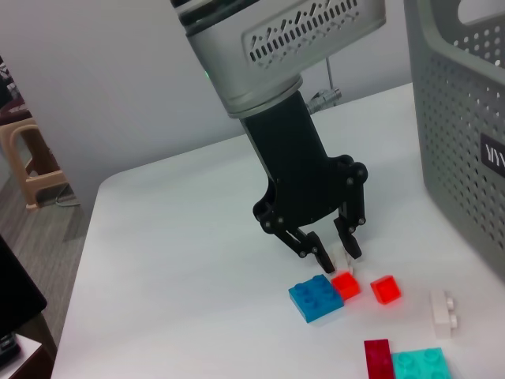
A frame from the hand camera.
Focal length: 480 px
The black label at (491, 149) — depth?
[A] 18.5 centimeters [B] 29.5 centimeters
[B] 29.5 centimeters
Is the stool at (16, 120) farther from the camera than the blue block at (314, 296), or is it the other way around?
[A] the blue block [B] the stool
[B] the stool
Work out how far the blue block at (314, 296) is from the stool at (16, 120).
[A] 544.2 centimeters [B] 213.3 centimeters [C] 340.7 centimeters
[B] 213.3 centimeters
